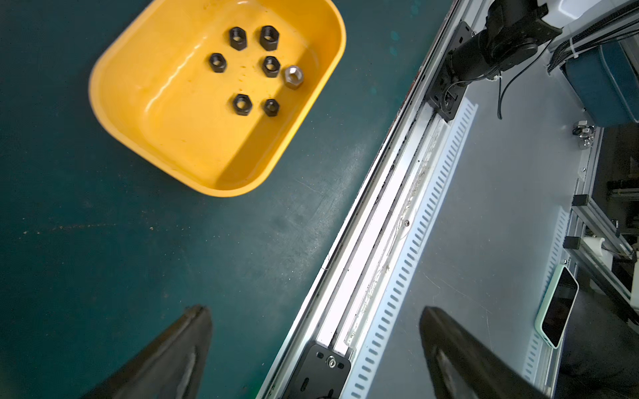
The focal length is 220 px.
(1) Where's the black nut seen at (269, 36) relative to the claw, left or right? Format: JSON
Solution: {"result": "left"}
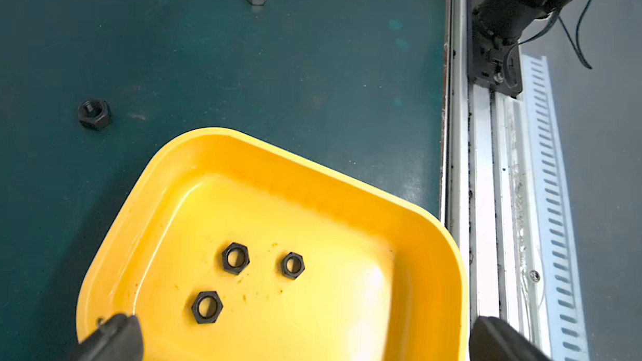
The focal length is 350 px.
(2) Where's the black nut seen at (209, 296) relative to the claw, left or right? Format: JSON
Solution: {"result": "left"}
